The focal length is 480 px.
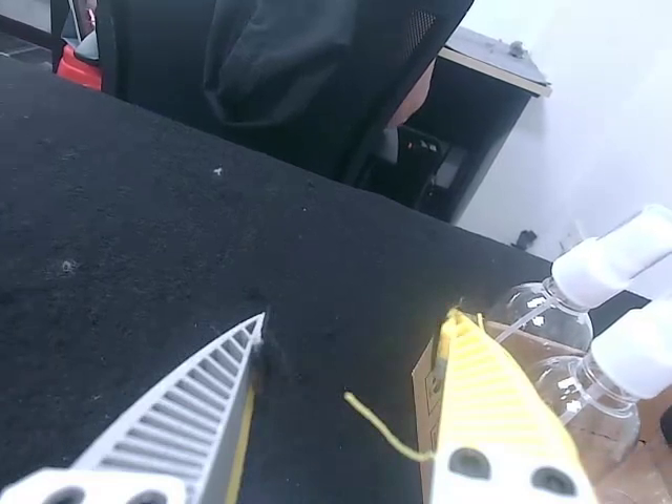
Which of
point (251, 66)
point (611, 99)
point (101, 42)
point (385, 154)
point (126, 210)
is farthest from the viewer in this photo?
point (611, 99)

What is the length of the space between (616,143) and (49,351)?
1738mm

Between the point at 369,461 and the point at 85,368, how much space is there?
14.4cm

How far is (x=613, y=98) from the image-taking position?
1.595m

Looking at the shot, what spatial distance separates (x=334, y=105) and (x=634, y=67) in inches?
53.13

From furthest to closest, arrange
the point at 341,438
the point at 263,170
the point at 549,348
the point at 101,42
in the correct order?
1. the point at 101,42
2. the point at 263,170
3. the point at 341,438
4. the point at 549,348

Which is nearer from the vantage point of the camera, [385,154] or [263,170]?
[263,170]

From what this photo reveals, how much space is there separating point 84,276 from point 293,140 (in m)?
0.456

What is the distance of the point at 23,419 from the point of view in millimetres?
200

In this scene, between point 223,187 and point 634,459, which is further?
point 223,187

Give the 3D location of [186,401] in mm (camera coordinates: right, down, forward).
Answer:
(-24, 27, 85)

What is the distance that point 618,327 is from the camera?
16.0 centimetres

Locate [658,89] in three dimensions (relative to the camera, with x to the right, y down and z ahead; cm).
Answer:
(99.2, -46.5, 141.6)

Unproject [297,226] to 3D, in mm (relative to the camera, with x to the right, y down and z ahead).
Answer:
(-21, -16, 381)

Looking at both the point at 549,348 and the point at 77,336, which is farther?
the point at 77,336

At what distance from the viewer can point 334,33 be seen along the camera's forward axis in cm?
53.0

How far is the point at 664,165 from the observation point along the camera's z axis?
1334mm

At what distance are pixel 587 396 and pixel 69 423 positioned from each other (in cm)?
20.4

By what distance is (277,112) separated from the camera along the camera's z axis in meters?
0.607

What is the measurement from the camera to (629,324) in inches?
6.13

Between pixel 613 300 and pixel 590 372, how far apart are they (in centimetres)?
33.1

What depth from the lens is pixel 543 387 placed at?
177 millimetres

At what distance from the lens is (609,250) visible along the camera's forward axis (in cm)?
17.6
